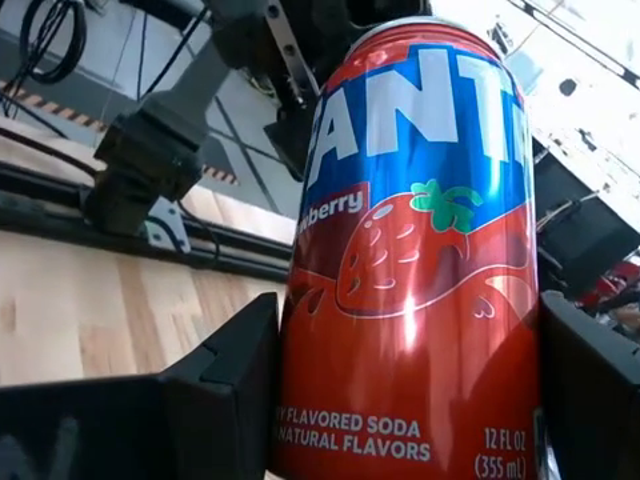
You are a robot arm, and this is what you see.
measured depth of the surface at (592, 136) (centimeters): 355.2
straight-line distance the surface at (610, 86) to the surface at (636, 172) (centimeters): 81.3
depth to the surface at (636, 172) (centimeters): 333.8
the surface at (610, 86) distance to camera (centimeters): 351.3
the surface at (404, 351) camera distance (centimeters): 7.8
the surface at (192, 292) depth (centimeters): 52.6
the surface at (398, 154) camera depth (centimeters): 9.3
